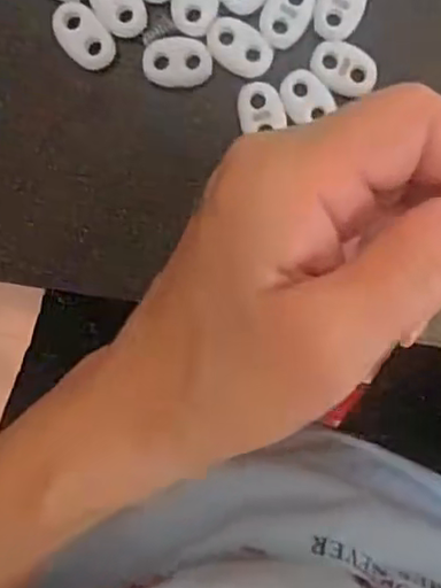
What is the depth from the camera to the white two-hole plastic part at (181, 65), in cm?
23.6
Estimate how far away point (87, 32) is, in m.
0.230
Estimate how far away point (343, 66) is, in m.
0.236
